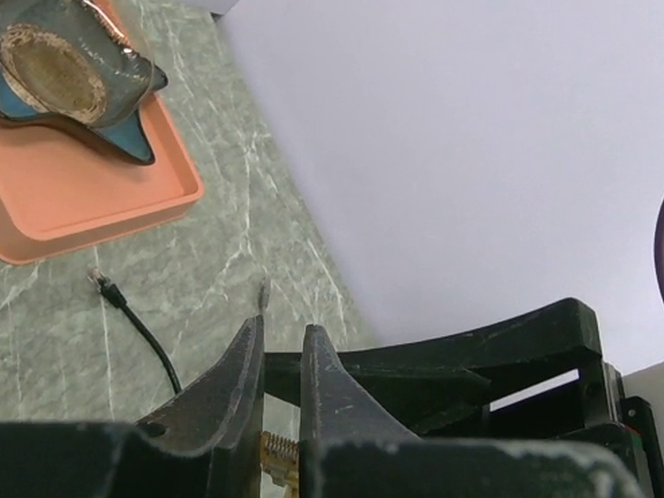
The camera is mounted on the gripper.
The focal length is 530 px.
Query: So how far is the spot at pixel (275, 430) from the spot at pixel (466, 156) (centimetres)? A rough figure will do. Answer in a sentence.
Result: A string stretched from the spot at pixel (275, 430) to the spot at pixel (466, 156) would measure 71 cm.
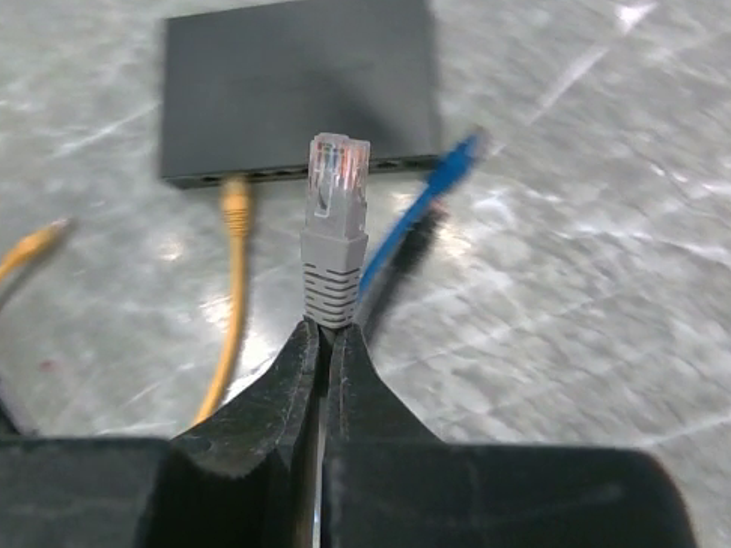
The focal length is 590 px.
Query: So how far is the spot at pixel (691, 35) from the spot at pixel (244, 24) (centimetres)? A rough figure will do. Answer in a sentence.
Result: A string stretched from the spot at pixel (691, 35) to the spot at pixel (244, 24) would measure 25 cm.
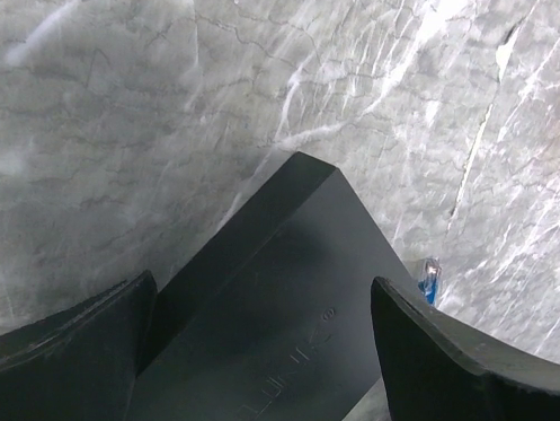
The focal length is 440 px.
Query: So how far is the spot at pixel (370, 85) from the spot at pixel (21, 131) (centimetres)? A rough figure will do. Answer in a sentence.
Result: A string stretched from the spot at pixel (370, 85) to the spot at pixel (21, 131) would measure 12 cm.
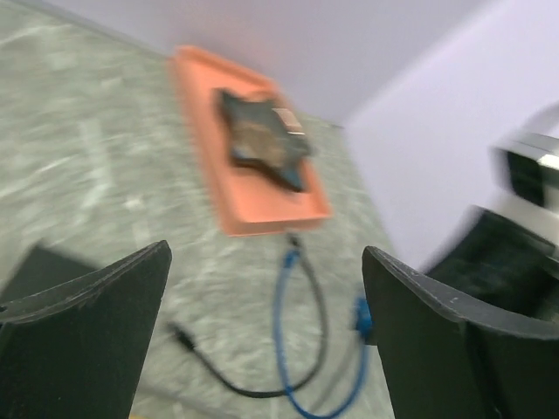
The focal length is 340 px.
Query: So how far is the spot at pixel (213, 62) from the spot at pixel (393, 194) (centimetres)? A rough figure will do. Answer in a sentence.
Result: A string stretched from the spot at pixel (213, 62) to the spot at pixel (393, 194) would measure 52 cm.
